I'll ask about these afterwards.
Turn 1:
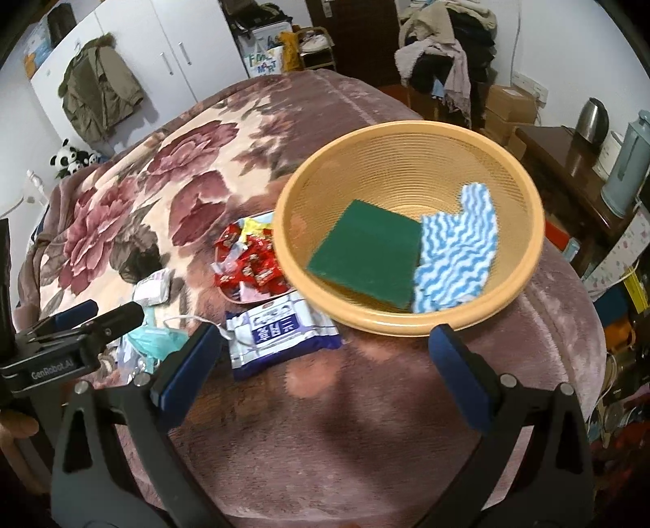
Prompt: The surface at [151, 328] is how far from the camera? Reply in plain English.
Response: Seen from the camera, the surface at [151, 328] lies at a depth of 25.6 centimeters.

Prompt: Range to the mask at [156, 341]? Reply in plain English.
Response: The depth of the mask at [156, 341] is 25.5 centimeters.

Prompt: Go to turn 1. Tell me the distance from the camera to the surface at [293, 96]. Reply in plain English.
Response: The surface at [293, 96] lies at roughly 70.0 centimeters from the camera.

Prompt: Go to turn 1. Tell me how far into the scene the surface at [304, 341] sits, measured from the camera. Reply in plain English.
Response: The camera sees the surface at [304, 341] at a depth of 25.8 centimeters.

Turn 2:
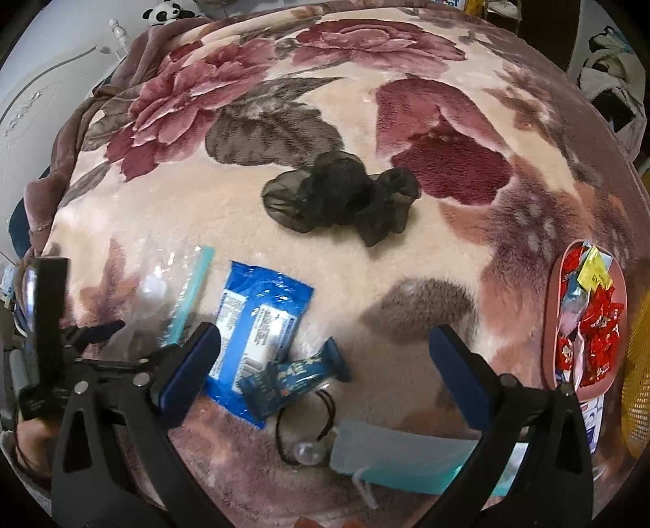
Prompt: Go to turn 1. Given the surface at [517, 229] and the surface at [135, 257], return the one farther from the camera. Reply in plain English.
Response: Checking the surface at [517, 229] against the surface at [135, 257], the farther from the camera turns out to be the surface at [135, 257].

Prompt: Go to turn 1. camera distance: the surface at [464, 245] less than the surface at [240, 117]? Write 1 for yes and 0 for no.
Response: 1

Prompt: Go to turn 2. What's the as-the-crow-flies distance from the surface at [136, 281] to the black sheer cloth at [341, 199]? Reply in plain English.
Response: In the real scene, the surface at [136, 281] and the black sheer cloth at [341, 199] are separated by 25.2 centimeters, point to point.

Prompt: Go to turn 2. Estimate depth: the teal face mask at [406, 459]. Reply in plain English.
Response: The z-distance from the camera to the teal face mask at [406, 459] is 11.5 centimeters.

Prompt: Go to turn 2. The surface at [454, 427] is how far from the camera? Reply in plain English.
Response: The camera sees the surface at [454, 427] at a depth of 12.3 centimeters.

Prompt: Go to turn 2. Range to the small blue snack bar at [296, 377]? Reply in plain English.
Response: The camera sees the small blue snack bar at [296, 377] at a depth of 15.1 centimeters.

